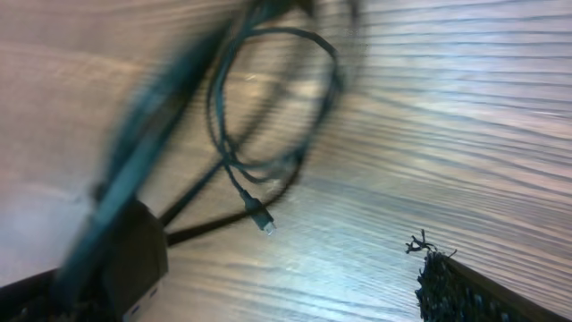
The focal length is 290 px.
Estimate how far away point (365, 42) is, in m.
0.20
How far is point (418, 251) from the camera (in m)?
0.22
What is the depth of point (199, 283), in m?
0.30
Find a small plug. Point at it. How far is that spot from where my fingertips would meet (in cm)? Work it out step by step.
Where the fingertips would meet: pixel (282, 266), depth ≈ 9.5 cm
Small plug: pixel (261, 216), depth ≈ 25.7 cm
Forward = object depth - fingertip depth = 25.7 - 9.5 = 16.2 cm
Right of the fingertips ≈ -1.9 cm
Down from the fingertips ≈ 1.5 cm
Total distance = √(forward² + right² + down²) = √(16.2² + (-1.9)² + 1.5²) = 16.4 cm
